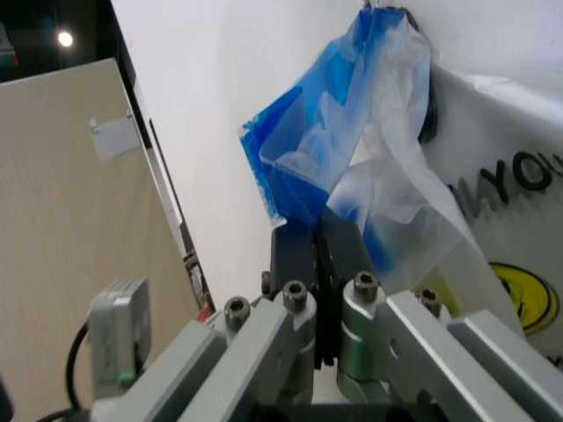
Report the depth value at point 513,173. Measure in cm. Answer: Approximately 24.8 cm.
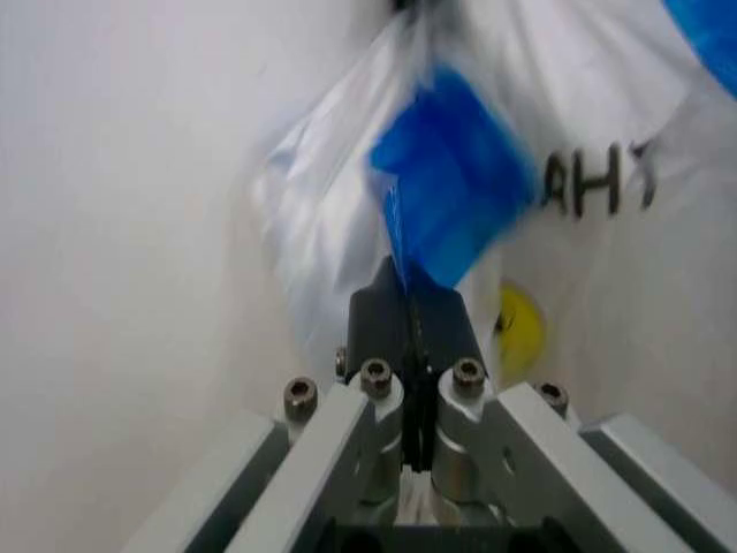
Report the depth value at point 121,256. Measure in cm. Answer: Approximately 25.8 cm.
